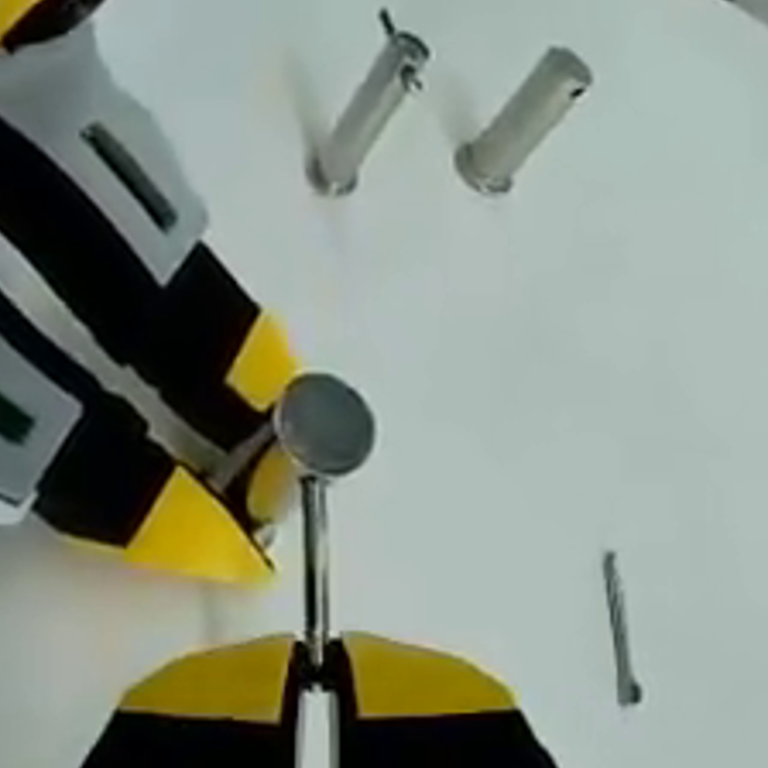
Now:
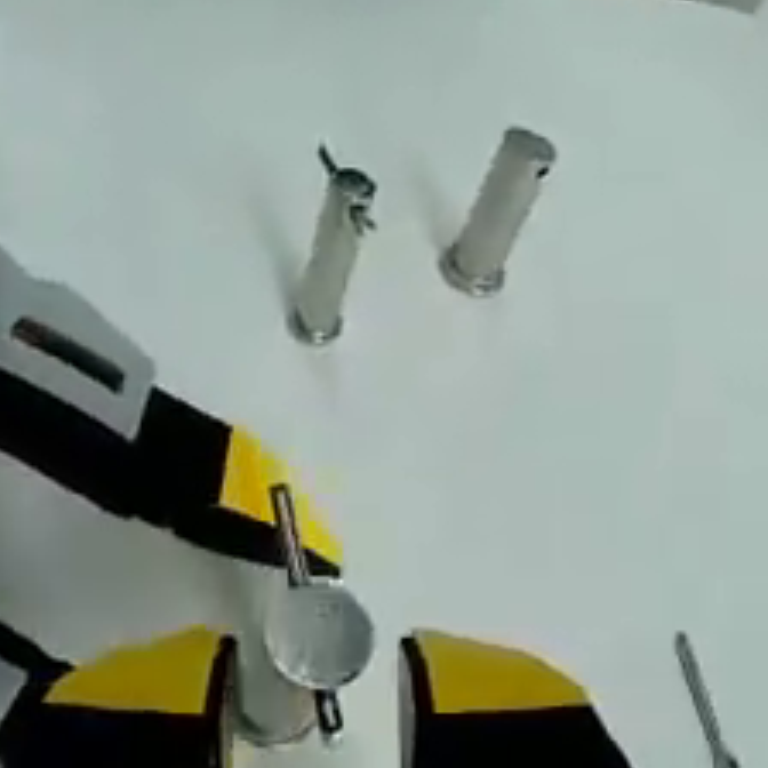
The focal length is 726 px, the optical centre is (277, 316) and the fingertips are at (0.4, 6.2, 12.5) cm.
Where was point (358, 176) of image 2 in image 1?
[414, 41]
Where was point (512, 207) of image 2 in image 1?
[540, 118]
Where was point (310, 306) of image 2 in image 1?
[332, 158]
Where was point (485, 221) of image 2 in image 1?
[511, 124]
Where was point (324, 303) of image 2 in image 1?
[346, 157]
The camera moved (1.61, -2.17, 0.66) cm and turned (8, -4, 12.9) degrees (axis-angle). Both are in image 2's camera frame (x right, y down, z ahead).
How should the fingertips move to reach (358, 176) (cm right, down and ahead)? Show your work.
In image 1: (414, 41)
Lens distortion: too large to triangulate
Depth by eye: about 20.7 cm
Right of the camera = (x - centre x) * depth / focal length = (358 - 277) * 20.7 / 726 = 2.3 cm
Down from the camera = (y - centre y) * depth / focal length = (176 - 316) * 20.7 / 726 = -4.0 cm
From the fingertips = (right, down, depth) - fingertips = (2.3, -4.0, 20.7) - (0.4, 6.2, 12.5) = (1.9, -10.2, 8.2) cm
Would the fingertips close on that exact spot? no
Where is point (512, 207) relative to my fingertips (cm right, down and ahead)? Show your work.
In image 1: (540, 118)
Lens distortion: too large to triangulate
Depth by eye: about 24.6 cm
Right of the camera: about 8.4 cm
Down from the camera: about -3.9 cm
From the fingertips = (right, down, depth) - fingertips = (8.4, -3.9, 24.6) - (0.4, 6.2, 12.5) = (8.0, -10.1, 12.1) cm
Would the fingertips close on that exact spot? no
